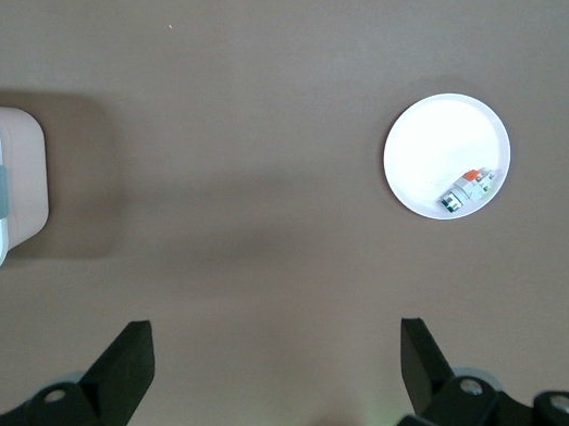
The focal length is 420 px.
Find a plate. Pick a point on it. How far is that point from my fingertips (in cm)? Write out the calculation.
Where the fingertips would meet: at (277, 327), depth: about 16.4 cm
Plate: at (448, 135), depth: about 61.9 cm
Ahead = object depth - fingertip depth = 61.9 - 16.4 = 45.5 cm
Right of the fingertips: about 22.2 cm
Down from the fingertips: about -11.8 cm
Total distance = sqrt(ahead^2 + right^2 + down^2) = sqrt(45.5^2 + 22.2^2 + (-11.8)^2) = 52.0 cm
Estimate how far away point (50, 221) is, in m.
0.652
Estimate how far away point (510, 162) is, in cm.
62.8
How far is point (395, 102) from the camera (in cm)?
61.7
